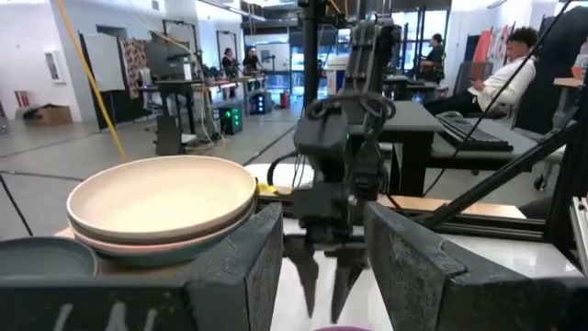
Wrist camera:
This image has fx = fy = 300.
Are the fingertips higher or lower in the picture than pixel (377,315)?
higher
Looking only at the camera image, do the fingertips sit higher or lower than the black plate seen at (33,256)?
higher
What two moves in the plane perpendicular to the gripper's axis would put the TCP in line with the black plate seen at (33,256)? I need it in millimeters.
left by 255 and down by 115
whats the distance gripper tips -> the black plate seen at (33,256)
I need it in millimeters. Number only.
309
